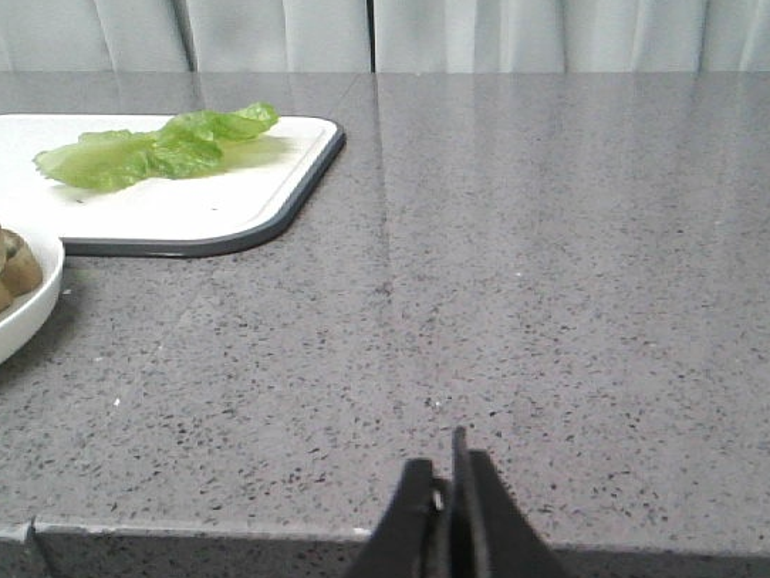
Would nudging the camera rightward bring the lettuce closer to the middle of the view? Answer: no
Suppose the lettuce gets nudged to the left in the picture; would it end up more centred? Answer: no
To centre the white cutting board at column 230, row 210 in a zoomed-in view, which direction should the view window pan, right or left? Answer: left
